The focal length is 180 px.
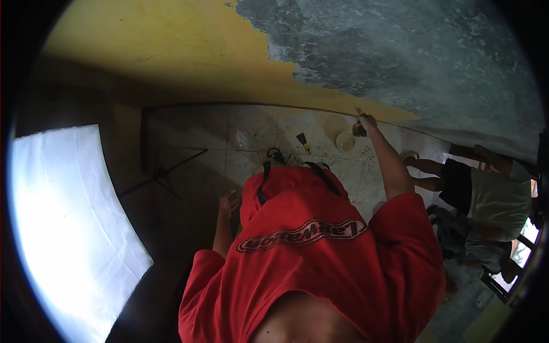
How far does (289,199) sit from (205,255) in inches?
8.81

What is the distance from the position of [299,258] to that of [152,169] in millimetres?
1387

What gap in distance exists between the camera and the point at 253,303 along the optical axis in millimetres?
166

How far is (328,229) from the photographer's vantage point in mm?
265

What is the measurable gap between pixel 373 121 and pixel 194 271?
2.343ft

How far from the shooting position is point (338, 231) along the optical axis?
0.858 ft

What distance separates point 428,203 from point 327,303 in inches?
84.26

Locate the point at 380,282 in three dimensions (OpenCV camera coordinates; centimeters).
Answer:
(11.5, 12.8, 15.2)

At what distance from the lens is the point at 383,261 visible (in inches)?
6.93

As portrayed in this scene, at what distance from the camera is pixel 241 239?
31.1 centimetres

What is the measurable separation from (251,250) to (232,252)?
3.7 centimetres

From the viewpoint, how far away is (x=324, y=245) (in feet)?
0.757

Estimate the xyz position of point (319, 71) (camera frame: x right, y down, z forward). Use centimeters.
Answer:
(12.7, -33.8, 50.8)

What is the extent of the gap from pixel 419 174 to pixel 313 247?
1.815 meters

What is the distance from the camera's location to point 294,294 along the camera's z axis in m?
0.161

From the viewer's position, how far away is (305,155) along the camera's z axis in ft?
4.531

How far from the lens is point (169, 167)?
1.196 m

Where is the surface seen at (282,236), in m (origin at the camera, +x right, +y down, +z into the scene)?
(0.002, 0.105, 0.275)
